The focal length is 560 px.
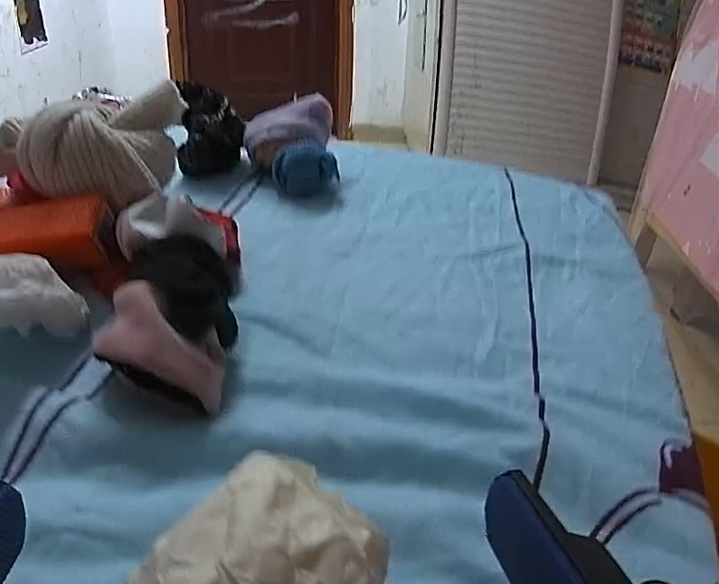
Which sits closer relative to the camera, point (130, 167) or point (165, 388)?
point (165, 388)

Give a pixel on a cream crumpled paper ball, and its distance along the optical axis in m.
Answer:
(261, 575), 0.097 m

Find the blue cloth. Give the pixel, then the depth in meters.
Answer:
(429, 362), 0.213 meters

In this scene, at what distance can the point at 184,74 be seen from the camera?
2.542 m

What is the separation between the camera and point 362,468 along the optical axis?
16.4 cm

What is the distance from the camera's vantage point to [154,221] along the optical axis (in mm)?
207

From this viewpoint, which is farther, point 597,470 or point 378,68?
point 378,68

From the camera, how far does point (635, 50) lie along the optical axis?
79.55 inches

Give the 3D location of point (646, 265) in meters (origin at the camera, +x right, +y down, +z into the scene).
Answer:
(1.087, -0.112, 1.889)

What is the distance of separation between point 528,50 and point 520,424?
2.166 m

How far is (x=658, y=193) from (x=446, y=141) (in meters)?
0.893

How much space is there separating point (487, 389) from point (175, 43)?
2733 millimetres

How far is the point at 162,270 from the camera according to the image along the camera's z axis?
0.183m

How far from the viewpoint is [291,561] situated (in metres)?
0.103

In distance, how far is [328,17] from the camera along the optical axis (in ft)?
8.098

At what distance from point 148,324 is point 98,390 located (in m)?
0.037

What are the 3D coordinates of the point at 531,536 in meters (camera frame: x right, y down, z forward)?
(0.033, 0.043, 0.091)

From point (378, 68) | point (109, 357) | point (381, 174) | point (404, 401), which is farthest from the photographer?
point (378, 68)

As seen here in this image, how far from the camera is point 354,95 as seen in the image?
8.811ft
